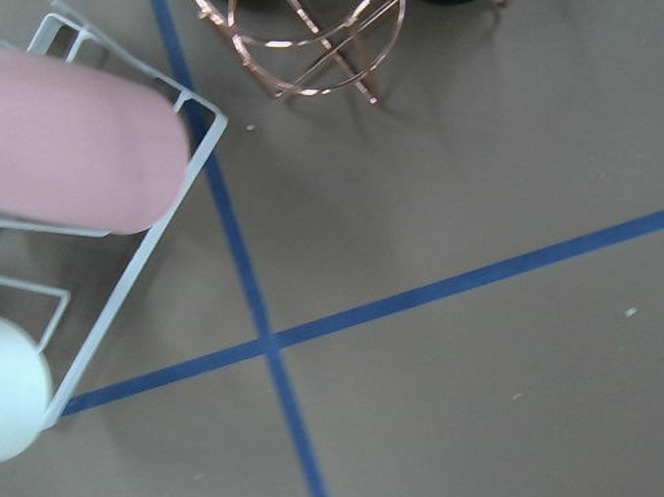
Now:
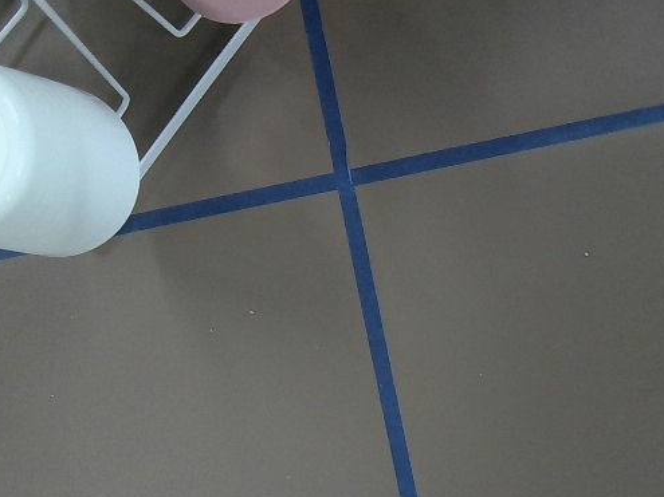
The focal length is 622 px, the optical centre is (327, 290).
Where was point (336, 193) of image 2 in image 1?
[263, 357]
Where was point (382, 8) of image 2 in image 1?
[286, 183]
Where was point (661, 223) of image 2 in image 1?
[589, 357]
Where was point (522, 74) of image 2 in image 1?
[425, 227]
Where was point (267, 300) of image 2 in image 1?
[210, 465]
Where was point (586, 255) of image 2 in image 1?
[515, 397]
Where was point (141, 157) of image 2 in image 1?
[87, 342]
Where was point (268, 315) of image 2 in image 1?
[213, 479]
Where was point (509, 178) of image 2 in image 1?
[425, 328]
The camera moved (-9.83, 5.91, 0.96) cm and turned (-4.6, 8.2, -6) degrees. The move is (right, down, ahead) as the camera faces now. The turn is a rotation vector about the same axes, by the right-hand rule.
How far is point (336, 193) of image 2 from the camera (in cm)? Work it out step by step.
In image 1: (263, 357)
Lens distortion: small
Corrected for the turn = (263, 357) rotated by (4.6, -8.2, 6) degrees = (167, 296)
Parallax in x = 167 - 336 = -169 px
Pixels from centre = 167 - 327 = -160 px
Depth = (focal length · move right - pixels from centre · move ahead) / parallax = (622 · (-9.83) - (-160) · 0.96) / (-169) = (-6114.26 - (-153.6)) / (-169) = -5960.66 / (-169) = 35.3 cm
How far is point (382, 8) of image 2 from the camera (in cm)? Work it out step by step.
In image 1: (286, 183)
Lens distortion: small
Corrected for the turn = (286, 183) rotated by (4.6, -8.2, 6) degrees = (208, 120)
Parallax in x = 208 - 382 = -174 px
Pixels from centre = 208 - 327 = -119 px
Depth = (focal length · move right - pixels from centre · move ahead) / parallax = (622 · (-9.83) - (-119) · 0.96) / (-174) = (-6114.26 - (-114.24)) / (-174) = -6000.02 / (-174) = 34.5 cm
